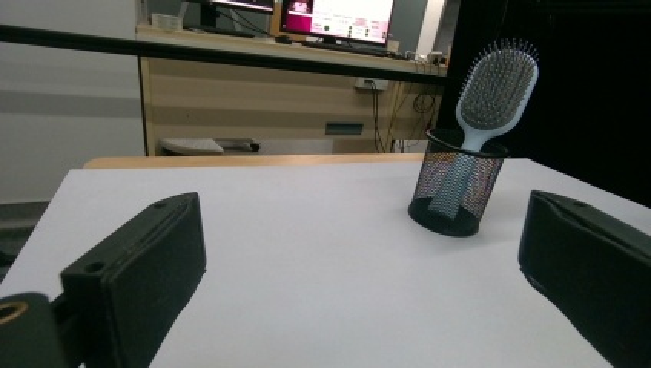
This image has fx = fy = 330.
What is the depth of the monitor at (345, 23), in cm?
183.0
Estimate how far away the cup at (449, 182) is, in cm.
33.4
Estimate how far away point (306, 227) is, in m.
0.337
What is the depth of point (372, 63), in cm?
145.7
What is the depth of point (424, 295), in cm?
26.8
